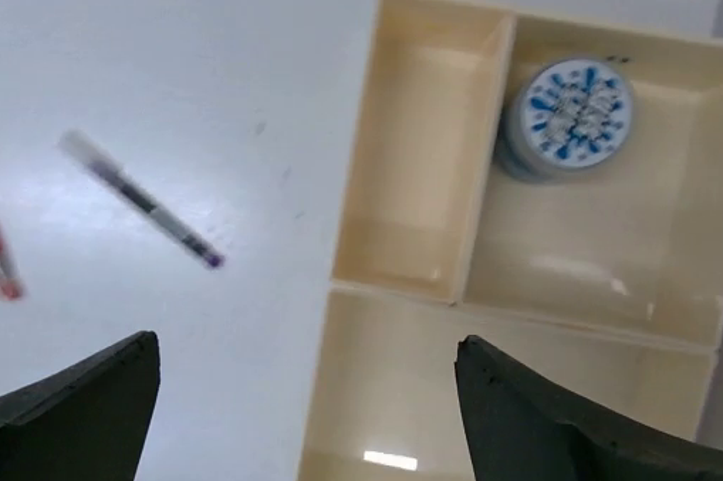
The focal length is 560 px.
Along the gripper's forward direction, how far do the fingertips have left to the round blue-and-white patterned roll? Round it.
7 inches from the fingertips.
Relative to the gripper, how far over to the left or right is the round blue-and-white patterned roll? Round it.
Around 5 inches right.
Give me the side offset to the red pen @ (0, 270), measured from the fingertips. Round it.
Should be 9 inches left.
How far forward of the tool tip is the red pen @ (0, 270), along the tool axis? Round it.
Looks like 7 inches.
